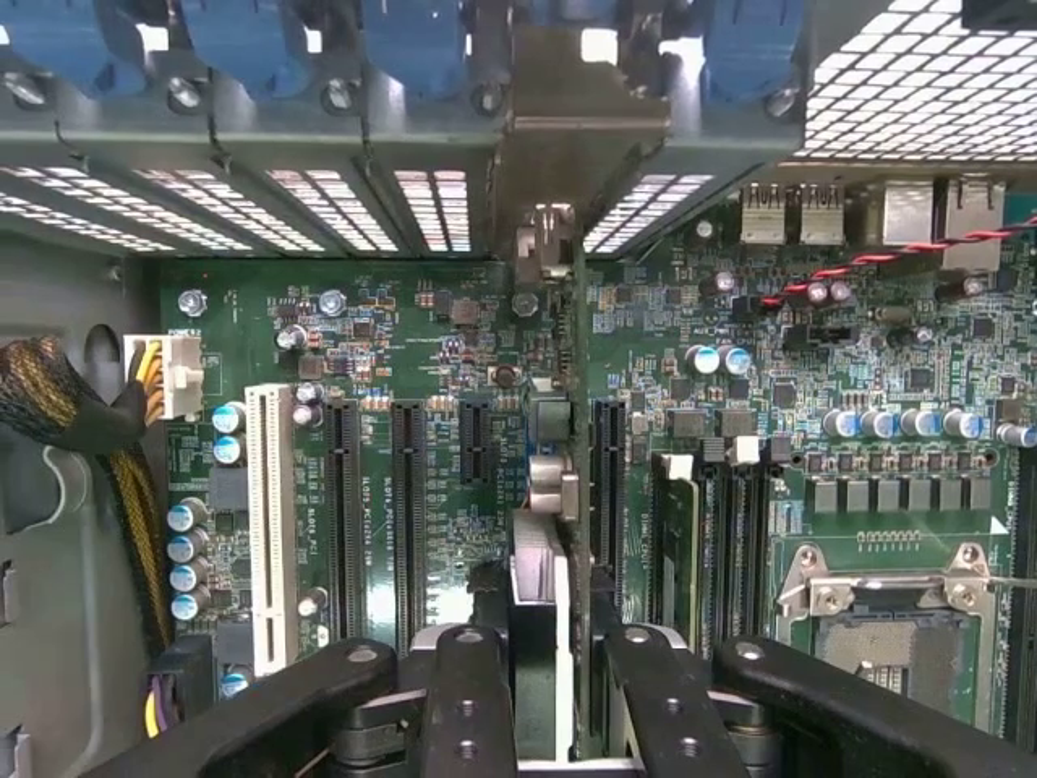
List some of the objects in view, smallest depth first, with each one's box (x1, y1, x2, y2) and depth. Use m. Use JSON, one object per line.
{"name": "black cable bundle", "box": [0, 337, 172, 656], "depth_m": 0.126}
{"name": "red and black wire", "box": [762, 216, 1037, 311], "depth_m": 0.183}
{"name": "green motherboard", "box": [159, 230, 1037, 731], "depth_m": 0.207}

